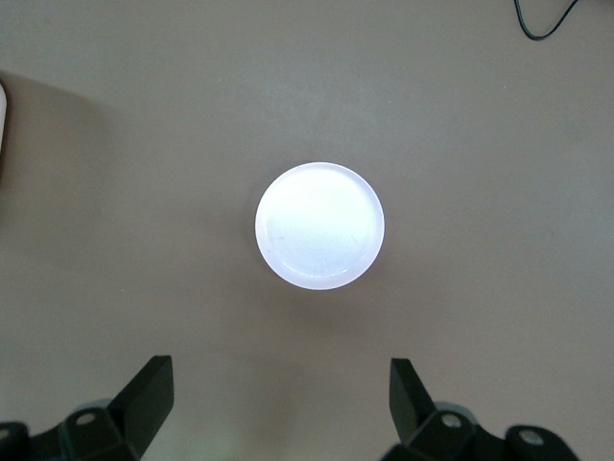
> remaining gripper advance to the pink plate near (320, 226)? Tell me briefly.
About 15.2 inches.
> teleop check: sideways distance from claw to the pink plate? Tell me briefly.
Just about 1.2 inches right.
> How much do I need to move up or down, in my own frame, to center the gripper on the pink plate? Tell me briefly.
It's 0.9 inches up.
